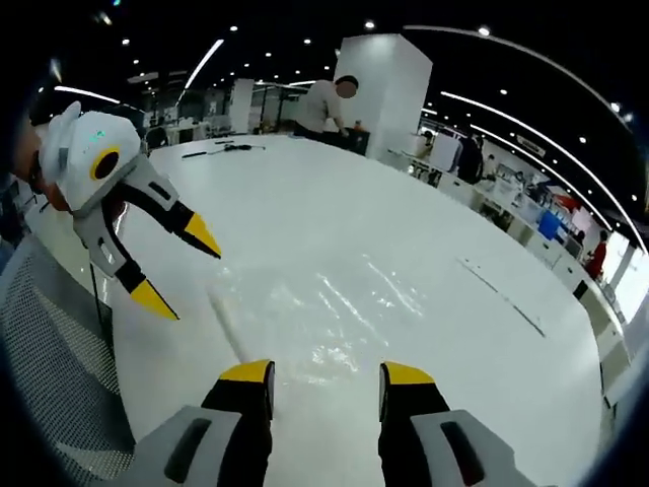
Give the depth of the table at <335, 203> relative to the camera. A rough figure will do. 492 millimeters
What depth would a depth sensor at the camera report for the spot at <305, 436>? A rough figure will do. 125 millimeters
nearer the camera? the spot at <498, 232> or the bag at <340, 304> The bag at <340, 304>
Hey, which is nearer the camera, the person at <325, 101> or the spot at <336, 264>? The spot at <336, 264>
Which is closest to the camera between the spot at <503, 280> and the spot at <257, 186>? The spot at <503, 280>
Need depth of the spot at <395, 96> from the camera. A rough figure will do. 1860 millimeters
